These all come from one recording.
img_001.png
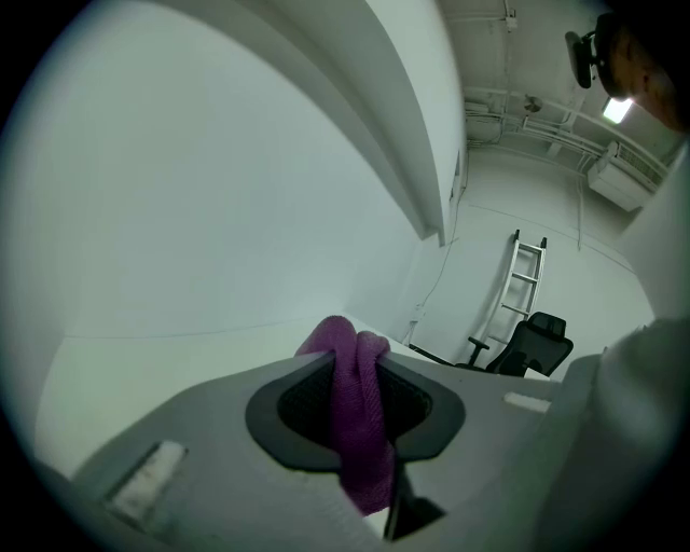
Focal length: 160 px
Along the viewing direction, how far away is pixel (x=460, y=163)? 131.6cm from the camera.
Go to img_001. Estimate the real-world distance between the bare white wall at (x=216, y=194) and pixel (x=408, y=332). About 202.5cm, straight-line.
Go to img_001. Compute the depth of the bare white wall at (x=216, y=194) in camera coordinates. About 19.9cm from the camera.
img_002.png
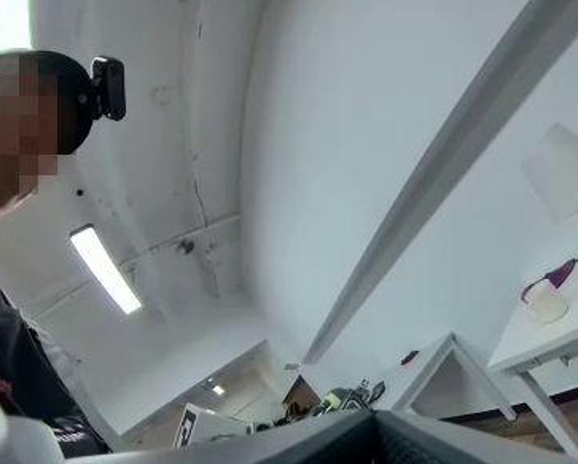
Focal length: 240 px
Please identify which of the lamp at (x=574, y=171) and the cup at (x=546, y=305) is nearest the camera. It's the lamp.
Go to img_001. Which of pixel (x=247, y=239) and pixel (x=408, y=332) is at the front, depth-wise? Pixel (x=247, y=239), I think.
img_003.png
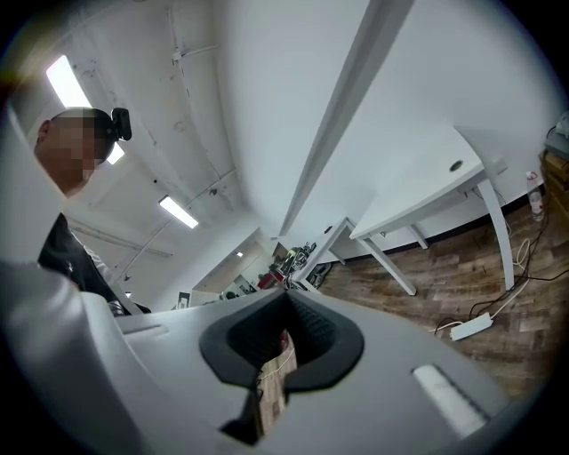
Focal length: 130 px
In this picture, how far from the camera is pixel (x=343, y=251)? 215.6cm, roughly.
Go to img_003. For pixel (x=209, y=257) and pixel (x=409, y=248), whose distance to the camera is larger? I think pixel (x=209, y=257).
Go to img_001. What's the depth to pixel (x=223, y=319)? About 27.2cm.
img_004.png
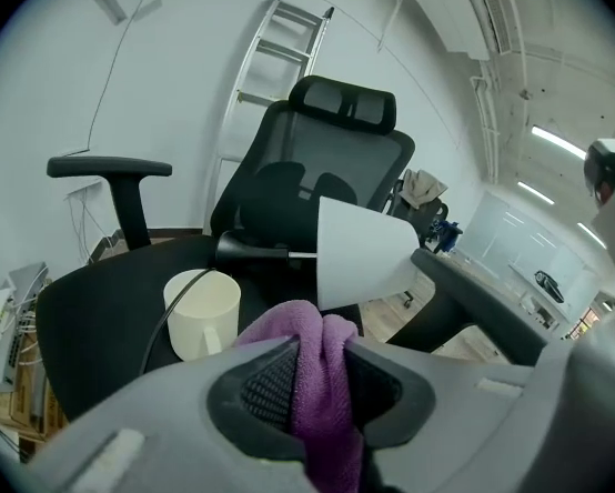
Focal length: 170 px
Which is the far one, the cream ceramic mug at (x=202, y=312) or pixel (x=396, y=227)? It's pixel (x=396, y=227).
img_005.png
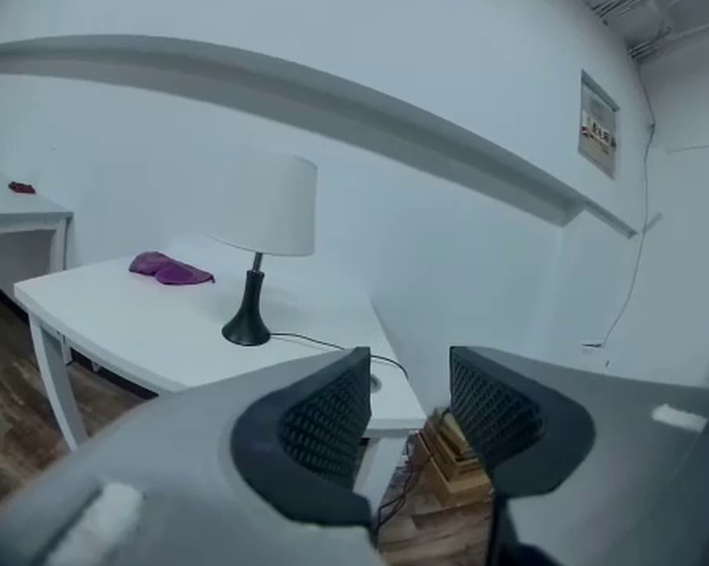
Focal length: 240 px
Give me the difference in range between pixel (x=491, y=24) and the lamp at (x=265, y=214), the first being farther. Roughly 13.7cm farther from the camera.
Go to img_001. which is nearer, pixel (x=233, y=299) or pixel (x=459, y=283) Pixel (x=233, y=299) is closer to the camera.
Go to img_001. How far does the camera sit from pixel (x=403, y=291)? Depth: 140.6cm.
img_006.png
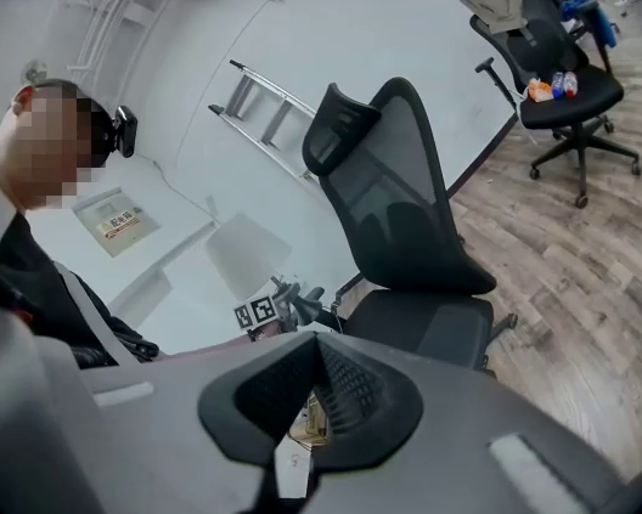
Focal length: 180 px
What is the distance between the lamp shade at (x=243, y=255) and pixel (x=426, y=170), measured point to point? roughly 44.4cm
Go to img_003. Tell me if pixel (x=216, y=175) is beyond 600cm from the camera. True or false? false
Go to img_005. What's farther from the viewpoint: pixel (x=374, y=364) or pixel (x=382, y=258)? Pixel (x=382, y=258) is the more distant one.
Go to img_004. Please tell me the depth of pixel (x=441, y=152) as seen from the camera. 204.2cm, roughly.
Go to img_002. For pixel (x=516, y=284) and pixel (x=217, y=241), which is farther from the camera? Probably pixel (x=217, y=241).
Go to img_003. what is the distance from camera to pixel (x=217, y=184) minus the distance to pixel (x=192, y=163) The gap is 62.5cm.
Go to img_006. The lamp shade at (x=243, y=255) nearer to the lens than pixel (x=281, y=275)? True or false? true
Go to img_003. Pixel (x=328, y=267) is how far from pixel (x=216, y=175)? That's roughly 298.3cm.
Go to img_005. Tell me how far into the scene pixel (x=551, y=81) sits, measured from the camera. I'd estimate 58.0cm.
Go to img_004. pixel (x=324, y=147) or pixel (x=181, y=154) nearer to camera Pixel (x=324, y=147) is closer.
